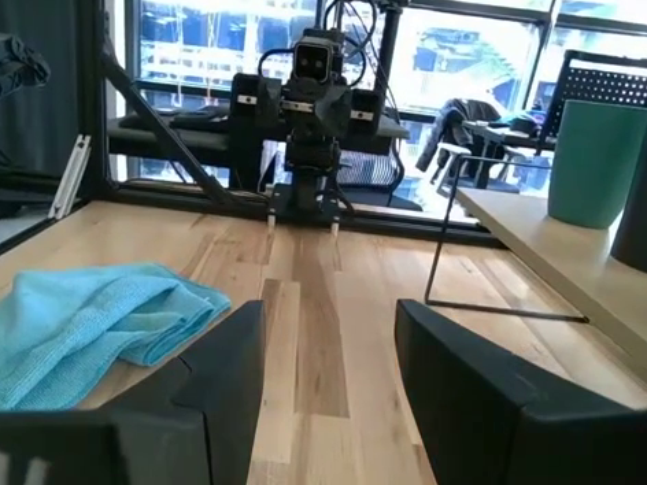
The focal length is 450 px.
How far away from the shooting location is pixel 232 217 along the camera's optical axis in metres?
0.77

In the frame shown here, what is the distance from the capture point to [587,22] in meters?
3.77

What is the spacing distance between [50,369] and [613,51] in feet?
15.53

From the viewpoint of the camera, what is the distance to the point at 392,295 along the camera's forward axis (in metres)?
0.57

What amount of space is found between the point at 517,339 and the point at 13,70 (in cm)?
96.1

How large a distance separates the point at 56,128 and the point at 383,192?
2244mm

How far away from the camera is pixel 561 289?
11.64 inches

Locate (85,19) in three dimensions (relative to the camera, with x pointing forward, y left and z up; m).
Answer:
(0.655, 0.367, 0.344)

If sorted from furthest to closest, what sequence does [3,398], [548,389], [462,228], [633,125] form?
[462,228], [633,125], [3,398], [548,389]

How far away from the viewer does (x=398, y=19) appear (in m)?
1.40

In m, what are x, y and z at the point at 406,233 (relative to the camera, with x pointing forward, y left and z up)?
(0.803, -0.146, 0.016)

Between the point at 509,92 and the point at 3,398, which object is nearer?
the point at 3,398

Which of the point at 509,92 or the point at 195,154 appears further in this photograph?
the point at 509,92

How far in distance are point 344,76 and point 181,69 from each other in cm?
319.5

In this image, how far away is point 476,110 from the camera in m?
3.50

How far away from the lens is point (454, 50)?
361.2 centimetres

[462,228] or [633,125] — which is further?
[462,228]

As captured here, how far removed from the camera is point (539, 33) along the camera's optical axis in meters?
3.71

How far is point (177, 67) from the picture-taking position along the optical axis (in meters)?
3.36

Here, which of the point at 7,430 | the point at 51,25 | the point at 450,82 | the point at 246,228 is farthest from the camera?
the point at 450,82

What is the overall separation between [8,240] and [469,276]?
0.64 m

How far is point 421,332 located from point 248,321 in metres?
0.04

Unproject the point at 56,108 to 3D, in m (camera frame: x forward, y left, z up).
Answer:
(2.838, 1.788, 0.896)
